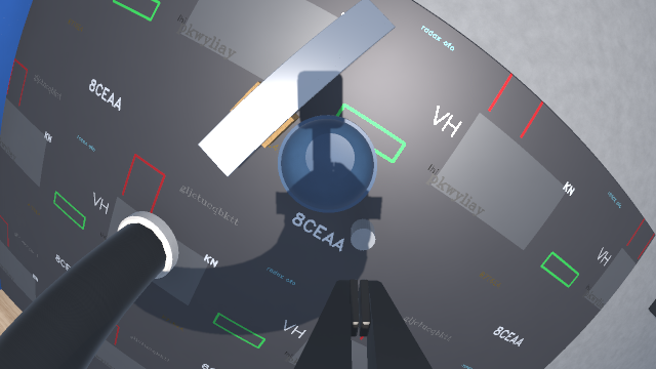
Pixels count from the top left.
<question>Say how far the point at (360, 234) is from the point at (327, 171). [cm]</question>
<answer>7.1</answer>
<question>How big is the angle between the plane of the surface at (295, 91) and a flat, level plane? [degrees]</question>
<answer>13</answer>
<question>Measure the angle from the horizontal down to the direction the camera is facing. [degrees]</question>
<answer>73</answer>
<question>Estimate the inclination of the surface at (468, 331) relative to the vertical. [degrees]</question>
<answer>90</answer>
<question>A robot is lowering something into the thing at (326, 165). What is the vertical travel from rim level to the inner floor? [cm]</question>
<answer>3.5</answer>
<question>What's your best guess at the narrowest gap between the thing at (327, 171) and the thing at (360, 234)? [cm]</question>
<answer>3.1</answer>
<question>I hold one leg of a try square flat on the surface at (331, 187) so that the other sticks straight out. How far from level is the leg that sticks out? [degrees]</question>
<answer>45</answer>
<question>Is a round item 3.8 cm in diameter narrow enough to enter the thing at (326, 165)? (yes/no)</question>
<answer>yes</answer>
